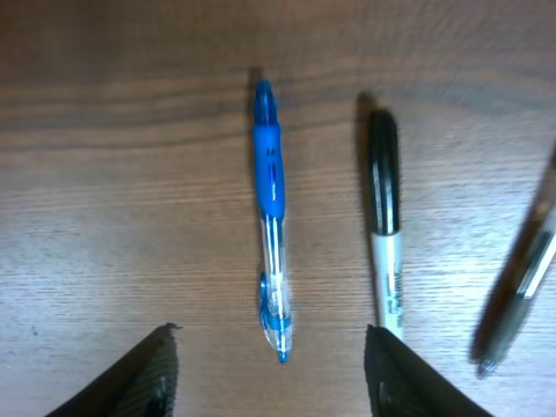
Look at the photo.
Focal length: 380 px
The blue pen near column 275, row 308 closer than 13 centimeters to the fingertips? Answer yes or no.
=> yes
